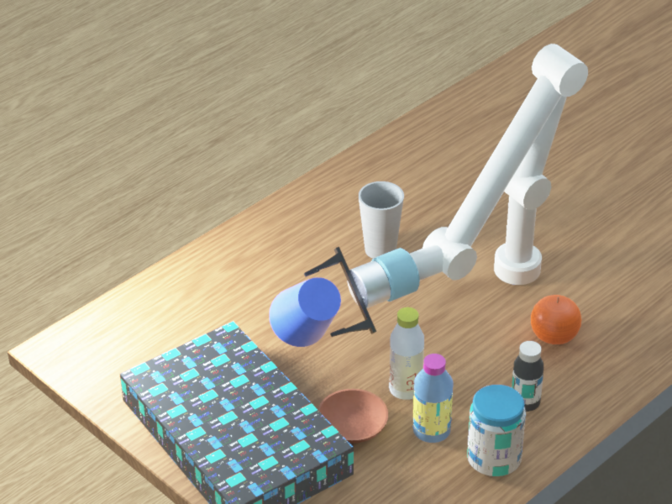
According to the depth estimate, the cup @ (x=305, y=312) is 2.35 metres from the camera.
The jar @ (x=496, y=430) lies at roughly 2.28 metres from the camera.
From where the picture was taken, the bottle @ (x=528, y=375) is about 2.39 metres away.
